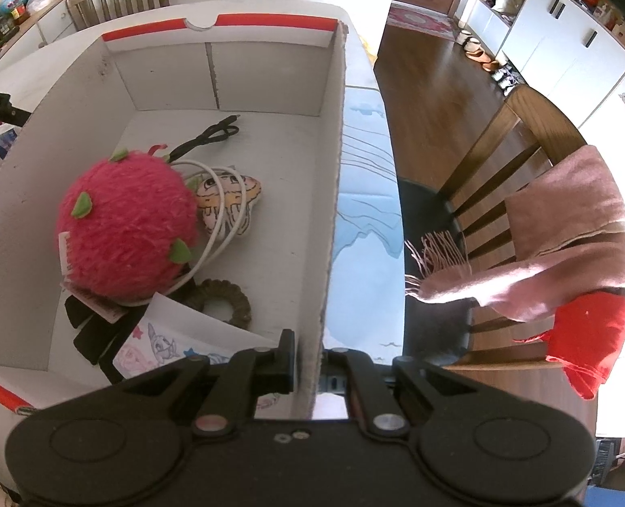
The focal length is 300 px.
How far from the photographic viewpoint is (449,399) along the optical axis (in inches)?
2.38

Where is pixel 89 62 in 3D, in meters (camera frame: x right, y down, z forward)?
(-0.186, -0.166, 0.163)

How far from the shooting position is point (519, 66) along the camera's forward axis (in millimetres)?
1471

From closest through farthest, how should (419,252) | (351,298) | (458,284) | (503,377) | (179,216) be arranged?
1. (179,216)
2. (351,298)
3. (458,284)
4. (419,252)
5. (503,377)

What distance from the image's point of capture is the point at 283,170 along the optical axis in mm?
246

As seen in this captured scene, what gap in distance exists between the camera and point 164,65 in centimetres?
21.0

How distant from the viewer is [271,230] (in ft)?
0.739

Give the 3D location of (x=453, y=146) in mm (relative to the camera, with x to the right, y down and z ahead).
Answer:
(679, -520, 1277)

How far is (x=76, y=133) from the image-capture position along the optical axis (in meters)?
0.181

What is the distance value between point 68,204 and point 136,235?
5.3 centimetres

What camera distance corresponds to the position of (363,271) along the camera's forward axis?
23.0cm

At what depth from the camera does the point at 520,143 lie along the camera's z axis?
1415mm

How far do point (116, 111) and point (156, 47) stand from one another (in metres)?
0.078

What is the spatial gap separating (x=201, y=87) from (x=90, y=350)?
24.4cm

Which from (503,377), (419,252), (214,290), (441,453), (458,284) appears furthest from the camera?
(503,377)

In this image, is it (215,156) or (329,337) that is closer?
(329,337)

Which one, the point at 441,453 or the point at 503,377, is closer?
the point at 441,453

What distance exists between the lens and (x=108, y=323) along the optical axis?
0.173m

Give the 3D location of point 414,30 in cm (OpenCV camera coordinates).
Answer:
(80.7, -174.8, 177.7)

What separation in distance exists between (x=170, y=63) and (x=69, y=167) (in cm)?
12.6

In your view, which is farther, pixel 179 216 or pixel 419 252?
pixel 419 252

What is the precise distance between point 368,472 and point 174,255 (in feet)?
0.488

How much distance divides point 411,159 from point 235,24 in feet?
3.789
